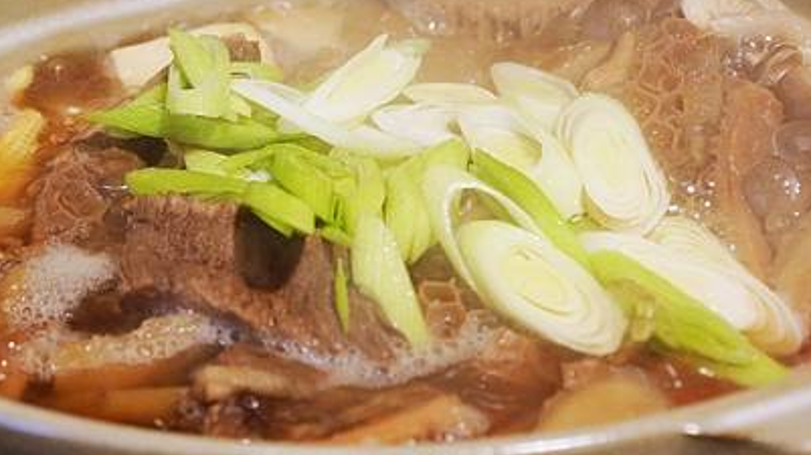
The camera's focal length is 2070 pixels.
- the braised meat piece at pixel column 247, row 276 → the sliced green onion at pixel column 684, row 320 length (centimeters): 9
